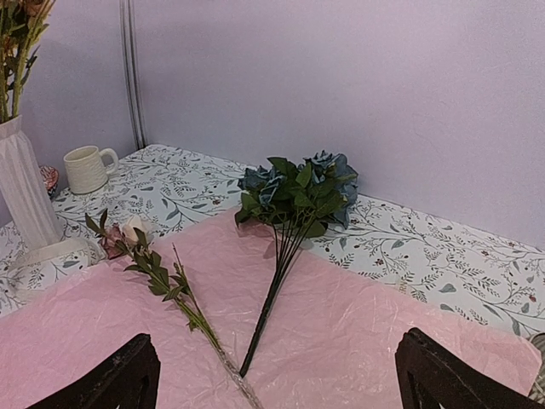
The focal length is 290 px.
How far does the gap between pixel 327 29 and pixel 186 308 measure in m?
0.507

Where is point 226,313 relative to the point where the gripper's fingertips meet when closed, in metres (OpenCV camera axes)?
(-0.059, 0.084, 0.245)

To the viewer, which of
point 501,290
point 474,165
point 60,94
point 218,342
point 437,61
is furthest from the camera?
point 60,94

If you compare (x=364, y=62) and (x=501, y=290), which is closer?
(x=501, y=290)

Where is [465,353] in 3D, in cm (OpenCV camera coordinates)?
(23.8, 18.7, 27.2)

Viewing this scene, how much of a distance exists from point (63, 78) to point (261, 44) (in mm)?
509

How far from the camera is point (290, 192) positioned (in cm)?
43.9

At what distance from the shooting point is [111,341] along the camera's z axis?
0.928 feet

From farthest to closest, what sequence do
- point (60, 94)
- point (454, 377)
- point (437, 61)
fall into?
point (60, 94), point (437, 61), point (454, 377)

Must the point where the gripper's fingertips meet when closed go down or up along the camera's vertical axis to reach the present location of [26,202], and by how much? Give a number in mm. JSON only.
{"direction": "up", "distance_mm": 53}

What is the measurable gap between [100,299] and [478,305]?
536mm

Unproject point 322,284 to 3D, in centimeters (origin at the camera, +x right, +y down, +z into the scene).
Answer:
(6.5, 10.9, 37.5)

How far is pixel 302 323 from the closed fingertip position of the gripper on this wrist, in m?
0.252

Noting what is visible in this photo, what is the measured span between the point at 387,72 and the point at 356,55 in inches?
2.48

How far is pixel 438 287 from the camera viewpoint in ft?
1.212

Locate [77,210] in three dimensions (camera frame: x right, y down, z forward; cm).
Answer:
(-42.0, 1.7, 52.0)

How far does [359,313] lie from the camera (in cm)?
32.5

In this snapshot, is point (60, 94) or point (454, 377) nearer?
point (454, 377)

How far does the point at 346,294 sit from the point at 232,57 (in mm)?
524

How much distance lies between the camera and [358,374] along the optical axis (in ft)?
0.864

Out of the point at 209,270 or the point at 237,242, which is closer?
the point at 209,270

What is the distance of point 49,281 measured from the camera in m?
0.352

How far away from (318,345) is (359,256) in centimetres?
17.6

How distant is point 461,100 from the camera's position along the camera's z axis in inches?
15.90

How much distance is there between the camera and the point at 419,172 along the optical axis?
505 millimetres

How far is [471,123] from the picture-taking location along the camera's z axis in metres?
0.412

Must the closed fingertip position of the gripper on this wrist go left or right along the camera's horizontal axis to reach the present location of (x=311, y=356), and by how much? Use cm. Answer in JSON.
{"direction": "right", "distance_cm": 4.0}
